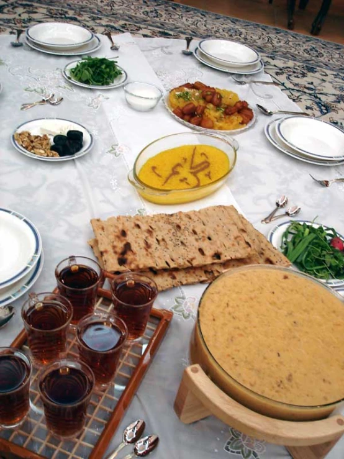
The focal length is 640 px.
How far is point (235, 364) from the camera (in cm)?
103.7
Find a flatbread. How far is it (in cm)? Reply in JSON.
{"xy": [172, 239], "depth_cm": 128.4}
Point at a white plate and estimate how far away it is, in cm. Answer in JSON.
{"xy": [204, 129], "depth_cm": 166.9}
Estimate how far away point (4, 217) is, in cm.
127.0
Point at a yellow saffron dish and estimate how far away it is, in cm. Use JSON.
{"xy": [185, 167], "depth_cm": 152.3}
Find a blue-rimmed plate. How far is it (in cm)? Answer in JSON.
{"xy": [51, 131], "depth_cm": 155.0}
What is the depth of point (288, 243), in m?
1.345
